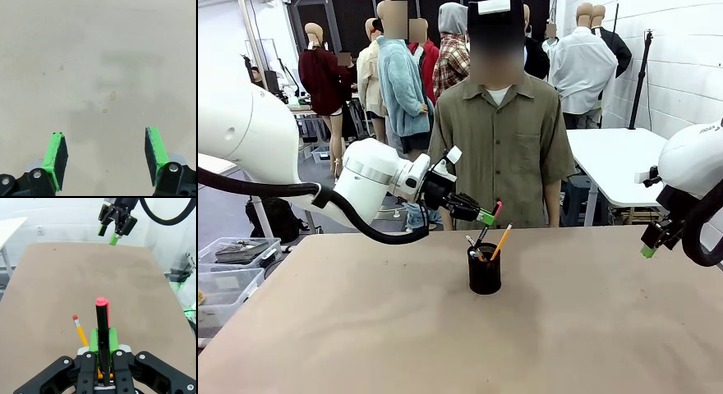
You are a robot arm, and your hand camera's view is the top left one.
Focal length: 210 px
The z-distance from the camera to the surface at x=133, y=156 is 28 cm.
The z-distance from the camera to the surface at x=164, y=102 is 27 cm.
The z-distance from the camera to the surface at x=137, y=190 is 29 cm.
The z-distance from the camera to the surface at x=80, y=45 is 26 cm.
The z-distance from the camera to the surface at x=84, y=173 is 29 cm.
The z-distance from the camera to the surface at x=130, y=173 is 28 cm.
